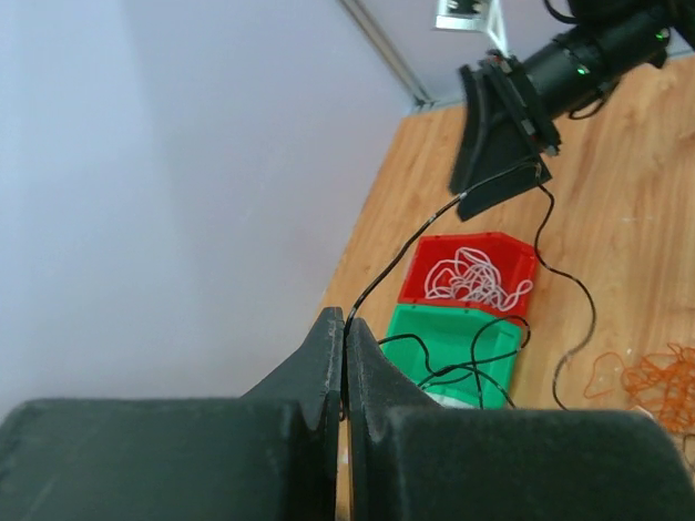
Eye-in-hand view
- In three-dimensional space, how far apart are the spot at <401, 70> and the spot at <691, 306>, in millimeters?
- 768 mm
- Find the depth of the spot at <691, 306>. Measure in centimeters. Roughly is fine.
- 55 cm
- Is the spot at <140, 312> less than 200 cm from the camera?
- yes
